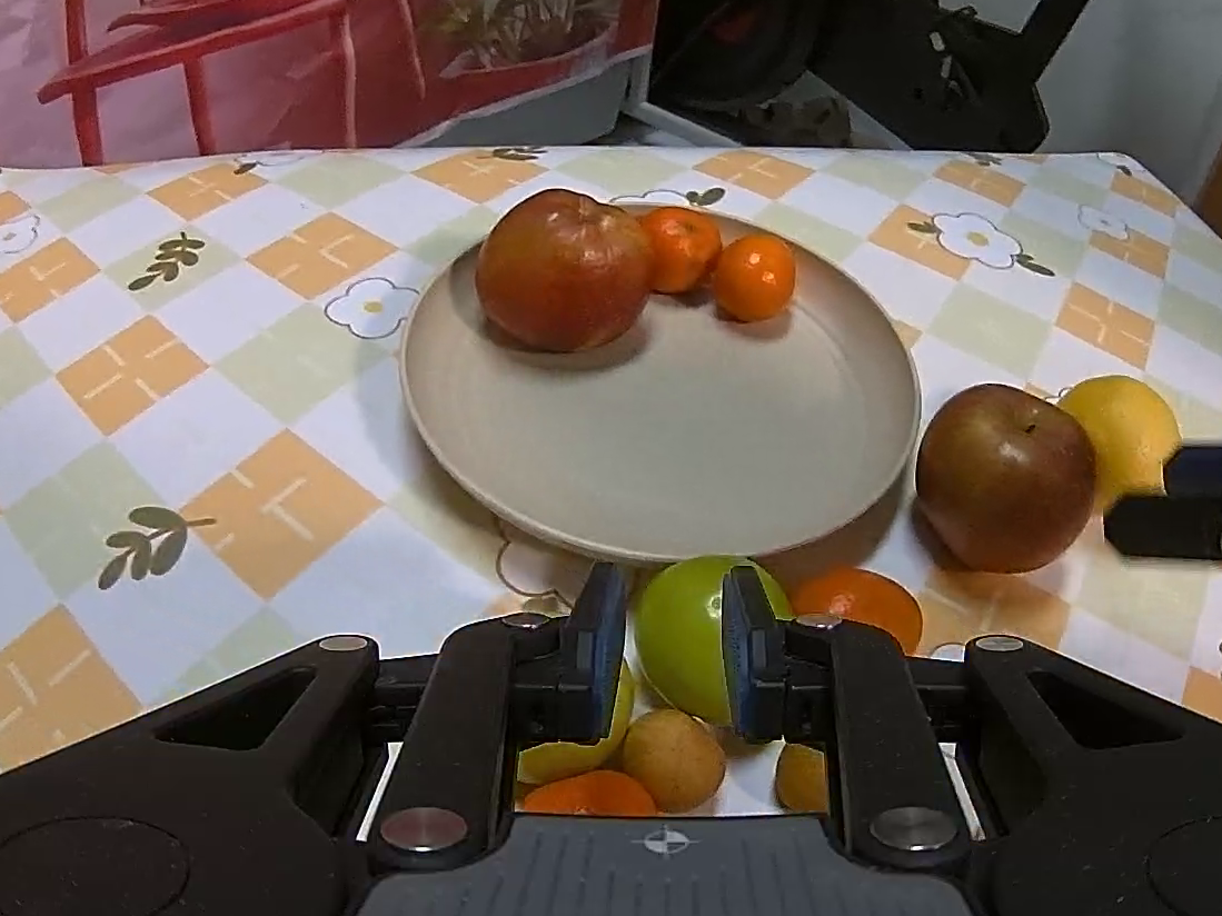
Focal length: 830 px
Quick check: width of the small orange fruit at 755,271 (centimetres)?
Approx. 3.5 cm
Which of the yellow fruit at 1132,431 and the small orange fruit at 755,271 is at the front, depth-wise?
The yellow fruit
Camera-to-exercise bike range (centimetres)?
Approx. 129.5 cm
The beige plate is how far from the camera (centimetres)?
Approx. 31.6 cm
